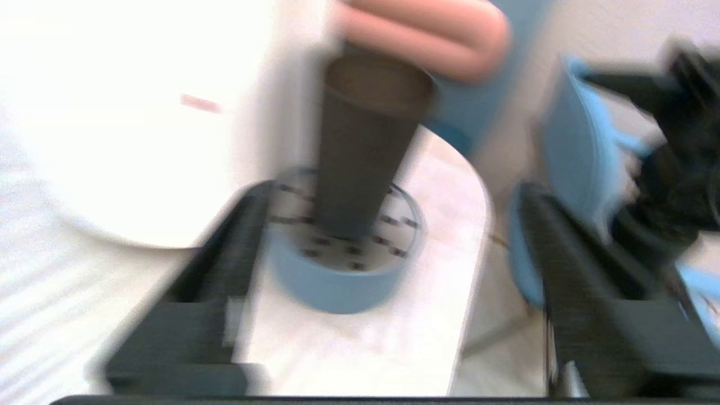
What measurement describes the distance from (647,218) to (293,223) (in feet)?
1.200

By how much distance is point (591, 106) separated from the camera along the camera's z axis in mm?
691

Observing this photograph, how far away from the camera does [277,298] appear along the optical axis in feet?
0.953

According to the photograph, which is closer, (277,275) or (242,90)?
(242,90)

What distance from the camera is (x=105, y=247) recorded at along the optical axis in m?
0.294

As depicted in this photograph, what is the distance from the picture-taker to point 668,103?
33.2cm

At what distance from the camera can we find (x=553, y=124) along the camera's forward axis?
80.4cm

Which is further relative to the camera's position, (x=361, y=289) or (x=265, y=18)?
(x=361, y=289)

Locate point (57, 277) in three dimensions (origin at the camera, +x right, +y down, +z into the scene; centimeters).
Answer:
(-22.7, 5.5, 26.9)

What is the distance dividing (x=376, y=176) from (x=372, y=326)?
0.131 meters

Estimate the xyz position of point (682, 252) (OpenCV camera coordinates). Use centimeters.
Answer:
(33.1, 5.0, 37.0)

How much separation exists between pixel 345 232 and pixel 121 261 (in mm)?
183

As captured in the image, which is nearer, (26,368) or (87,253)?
(26,368)

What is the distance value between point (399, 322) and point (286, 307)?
0.306 ft

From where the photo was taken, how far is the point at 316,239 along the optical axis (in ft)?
0.878

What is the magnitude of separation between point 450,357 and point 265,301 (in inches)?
6.01

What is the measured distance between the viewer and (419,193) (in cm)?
43.1

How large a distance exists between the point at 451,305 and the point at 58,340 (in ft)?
0.966

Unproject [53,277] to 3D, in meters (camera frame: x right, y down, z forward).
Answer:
(-0.230, 0.055, 0.269)

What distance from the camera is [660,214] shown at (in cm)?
36.6

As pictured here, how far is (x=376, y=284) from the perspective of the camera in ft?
0.871
